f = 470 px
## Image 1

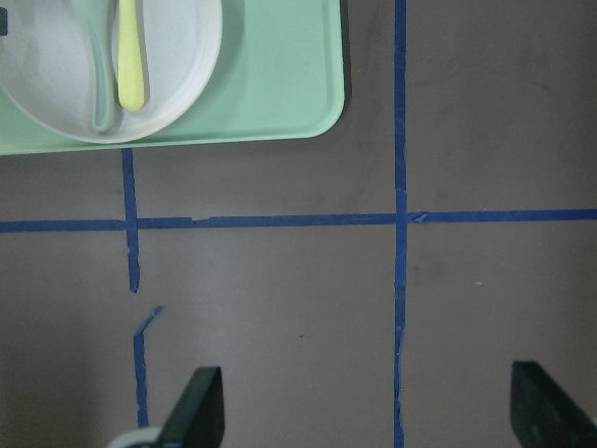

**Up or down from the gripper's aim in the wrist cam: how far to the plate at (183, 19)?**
Up 18.9 cm

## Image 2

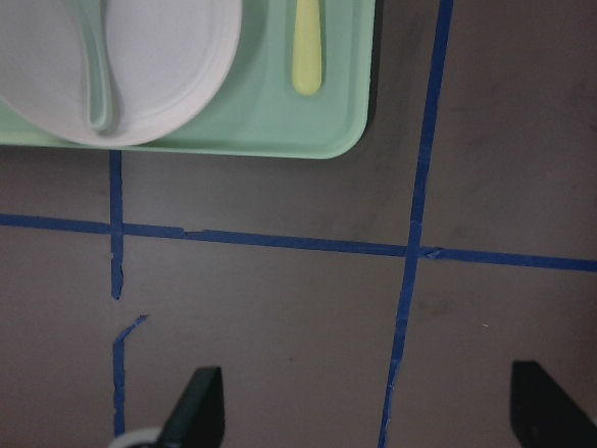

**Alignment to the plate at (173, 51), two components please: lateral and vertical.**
Left 12.9 cm, up 15.1 cm

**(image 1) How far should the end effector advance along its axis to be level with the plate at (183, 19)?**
26.4 cm

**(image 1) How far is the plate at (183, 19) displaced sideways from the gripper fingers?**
Left 13.9 cm

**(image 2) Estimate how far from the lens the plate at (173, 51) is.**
35.4 cm

